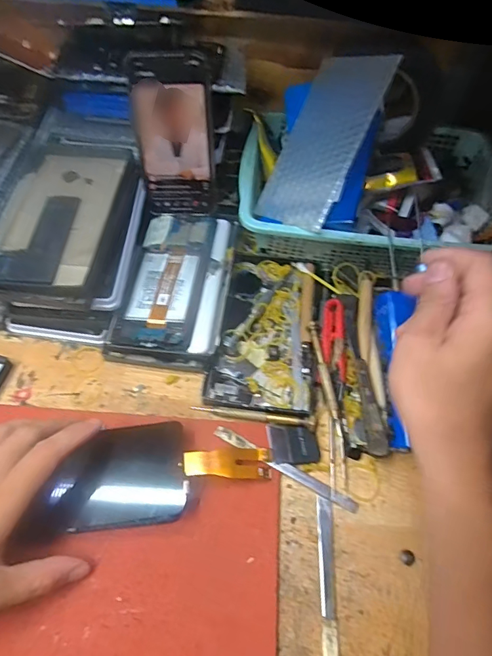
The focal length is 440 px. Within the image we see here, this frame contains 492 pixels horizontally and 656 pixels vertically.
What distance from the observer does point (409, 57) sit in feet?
1.43

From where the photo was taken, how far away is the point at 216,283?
0.43m

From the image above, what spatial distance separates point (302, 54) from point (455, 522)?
1.466ft

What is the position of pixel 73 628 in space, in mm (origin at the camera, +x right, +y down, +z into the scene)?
(-118, 205, 300)

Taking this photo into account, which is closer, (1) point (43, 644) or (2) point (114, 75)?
(1) point (43, 644)

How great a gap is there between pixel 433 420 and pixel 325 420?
145 millimetres

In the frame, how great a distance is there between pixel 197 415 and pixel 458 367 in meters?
0.22

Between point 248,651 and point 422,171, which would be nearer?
point 248,651

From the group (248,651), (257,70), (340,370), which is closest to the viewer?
(248,651)

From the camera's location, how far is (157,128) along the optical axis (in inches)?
16.38

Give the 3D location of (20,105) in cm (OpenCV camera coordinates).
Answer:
(-21.7, -21.4, 42.2)

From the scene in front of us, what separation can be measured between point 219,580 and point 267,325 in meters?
0.22

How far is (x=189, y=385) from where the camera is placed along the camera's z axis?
405 millimetres

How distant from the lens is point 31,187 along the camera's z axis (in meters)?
0.42

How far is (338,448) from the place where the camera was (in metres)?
0.37

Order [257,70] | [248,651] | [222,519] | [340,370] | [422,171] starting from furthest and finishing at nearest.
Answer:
[257,70] > [422,171] > [340,370] > [222,519] > [248,651]

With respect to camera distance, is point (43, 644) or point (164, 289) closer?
point (43, 644)

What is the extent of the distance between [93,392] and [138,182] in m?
0.21

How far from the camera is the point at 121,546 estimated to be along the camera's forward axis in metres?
0.33

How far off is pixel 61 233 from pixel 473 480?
37.4 centimetres

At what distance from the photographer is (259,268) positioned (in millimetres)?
473

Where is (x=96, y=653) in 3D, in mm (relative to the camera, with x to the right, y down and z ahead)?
(-100, 217, 293)

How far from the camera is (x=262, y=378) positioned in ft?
1.33
